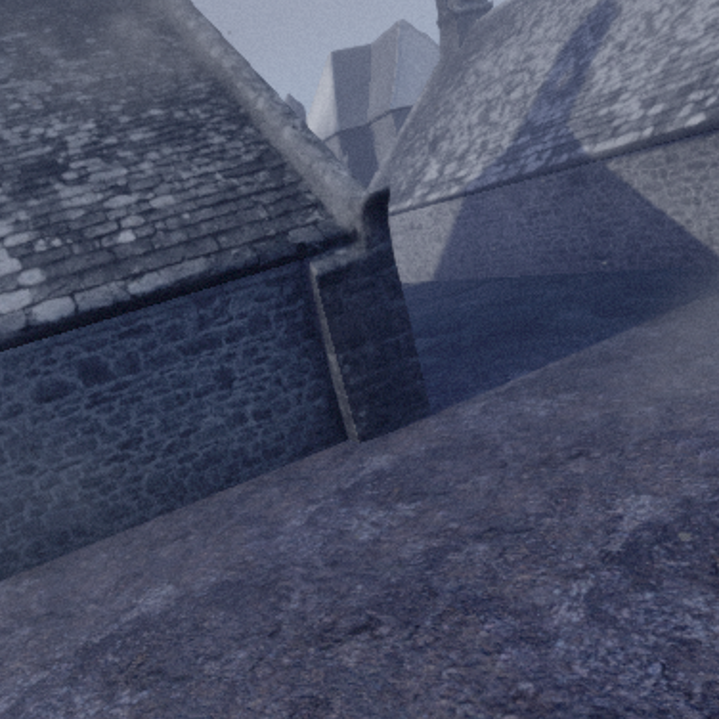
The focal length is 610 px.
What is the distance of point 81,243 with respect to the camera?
26.1 feet

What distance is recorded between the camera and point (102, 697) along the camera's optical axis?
4540 millimetres

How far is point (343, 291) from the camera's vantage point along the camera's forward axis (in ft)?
27.9

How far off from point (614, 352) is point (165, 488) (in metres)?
7.15

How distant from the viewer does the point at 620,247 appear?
16.3 meters

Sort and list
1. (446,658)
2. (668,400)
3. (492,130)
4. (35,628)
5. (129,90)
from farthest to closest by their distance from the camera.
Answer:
1. (492,130)
2. (129,90)
3. (668,400)
4. (35,628)
5. (446,658)

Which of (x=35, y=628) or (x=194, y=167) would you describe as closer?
(x=35, y=628)

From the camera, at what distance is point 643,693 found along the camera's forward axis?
3.56 meters

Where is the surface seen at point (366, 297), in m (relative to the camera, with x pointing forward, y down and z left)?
(8.64, -0.81, -0.06)

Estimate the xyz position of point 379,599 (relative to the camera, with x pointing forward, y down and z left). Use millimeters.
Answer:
(5032, 2052, -163)

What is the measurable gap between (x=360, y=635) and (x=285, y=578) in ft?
4.27

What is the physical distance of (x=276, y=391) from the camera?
8.59 metres

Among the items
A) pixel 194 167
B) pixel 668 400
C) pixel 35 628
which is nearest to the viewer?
pixel 35 628

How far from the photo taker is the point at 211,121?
9.97 m

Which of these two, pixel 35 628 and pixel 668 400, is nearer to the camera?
pixel 35 628

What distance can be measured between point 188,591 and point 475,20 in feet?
91.8

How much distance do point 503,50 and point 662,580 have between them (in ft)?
75.5

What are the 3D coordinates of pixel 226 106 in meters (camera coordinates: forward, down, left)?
(10.27, -4.02, 2.19)

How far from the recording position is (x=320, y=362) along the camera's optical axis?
8840 millimetres

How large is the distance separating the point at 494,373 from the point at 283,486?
173 inches

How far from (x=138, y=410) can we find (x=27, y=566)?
8.10ft

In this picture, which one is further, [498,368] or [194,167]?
[498,368]

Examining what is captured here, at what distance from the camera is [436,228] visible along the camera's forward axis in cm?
2301
